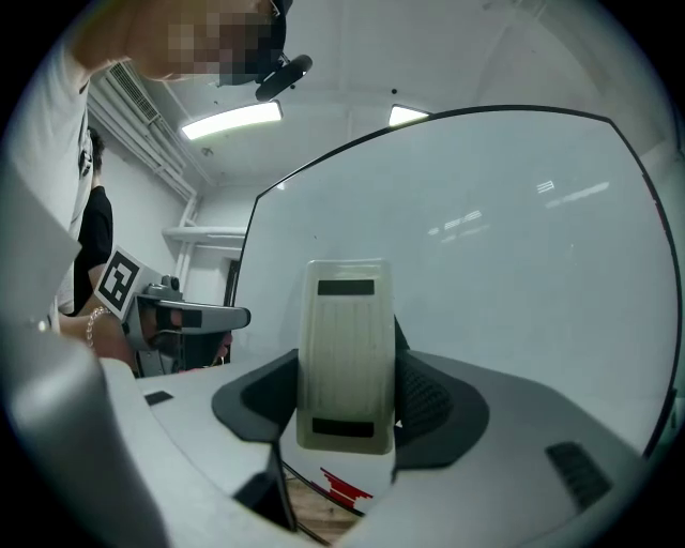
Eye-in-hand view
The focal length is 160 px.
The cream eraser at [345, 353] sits 8.0cm from the camera.
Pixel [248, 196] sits 224.2cm from the camera.
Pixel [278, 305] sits 37.6cm from the camera.
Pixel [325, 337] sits 8.3cm from the camera.
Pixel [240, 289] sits 51.9cm from the camera.
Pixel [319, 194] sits 38.0cm from the camera.
